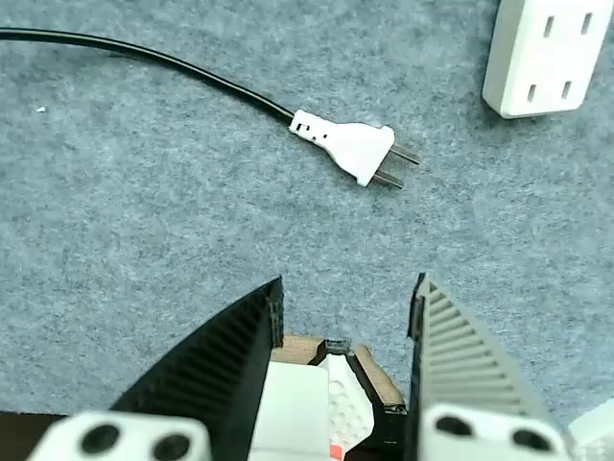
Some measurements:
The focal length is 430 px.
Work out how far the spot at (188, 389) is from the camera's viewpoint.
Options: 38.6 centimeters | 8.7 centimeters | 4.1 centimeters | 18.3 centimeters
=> 8.7 centimeters
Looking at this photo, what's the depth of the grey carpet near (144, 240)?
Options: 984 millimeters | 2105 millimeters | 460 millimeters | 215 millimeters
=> 215 millimeters
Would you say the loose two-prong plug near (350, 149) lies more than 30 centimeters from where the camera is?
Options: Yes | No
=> No
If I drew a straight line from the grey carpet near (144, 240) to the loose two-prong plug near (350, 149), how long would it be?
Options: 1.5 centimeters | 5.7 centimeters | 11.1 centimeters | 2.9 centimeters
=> 11.1 centimeters
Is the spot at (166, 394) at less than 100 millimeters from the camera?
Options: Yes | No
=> Yes
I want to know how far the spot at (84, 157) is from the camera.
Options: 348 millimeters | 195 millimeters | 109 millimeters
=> 195 millimeters
